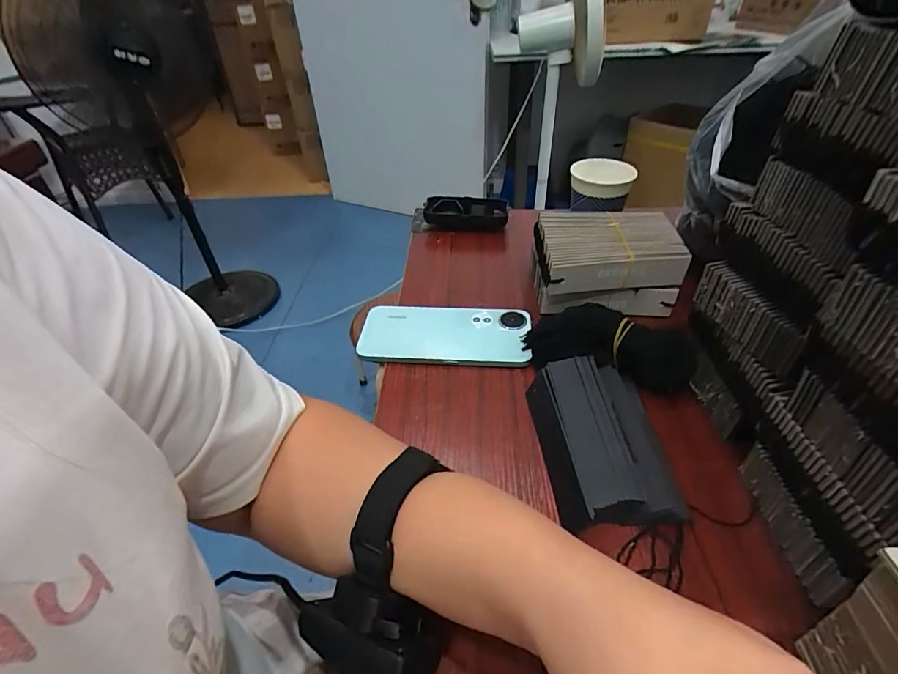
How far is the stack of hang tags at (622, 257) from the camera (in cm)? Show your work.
Edges: (533, 263), (690, 263)
Actual size parallel to the image plane ≈ 16.0 cm
Size in pixels = 690 - 533 = 157 px
Focal length ≈ 450 px
Distance = focal length · actual size / size in pixels = 450 · 16.0 / 157 = 45.9 cm
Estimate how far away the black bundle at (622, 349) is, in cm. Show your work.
Edges: (528, 331), (695, 369)
Actual size parallel to the image plane ≈ 14.9 cm
Size in pixels = √((695 - 528)² + (369 - 331)²) = 171 px
Distance = focal length · actual size / size in pixels = 450 · 14.9 / 171 = 39.2 cm
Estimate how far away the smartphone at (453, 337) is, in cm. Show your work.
Edges: (355, 347), (531, 354)
Actual size parallel to the image plane ≈ 16.9 cm
Size in pixels = √((531 - 355)² + (354 - 347)²) = 176 px
Distance = focal length · actual size / size in pixels = 450 · 16.9 / 176 = 43.2 cm
